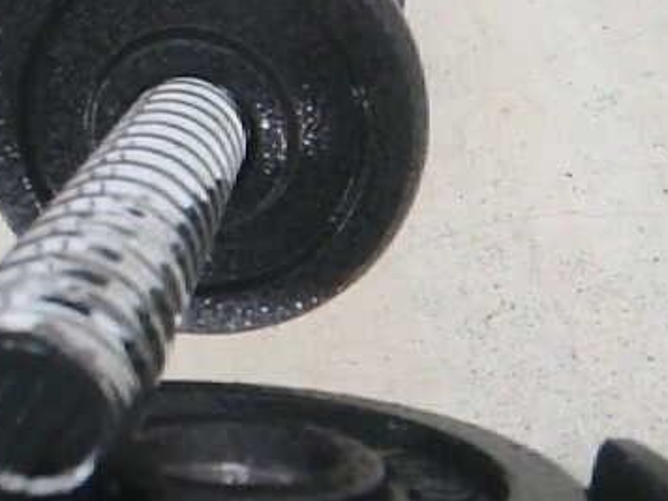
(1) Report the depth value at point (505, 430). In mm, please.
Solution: 287
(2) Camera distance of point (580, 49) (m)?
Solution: 0.336
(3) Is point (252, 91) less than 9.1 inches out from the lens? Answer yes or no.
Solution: yes
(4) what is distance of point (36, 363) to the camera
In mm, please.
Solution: 81
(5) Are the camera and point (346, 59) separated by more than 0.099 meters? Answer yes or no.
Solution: yes
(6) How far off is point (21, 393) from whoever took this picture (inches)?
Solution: 3.3
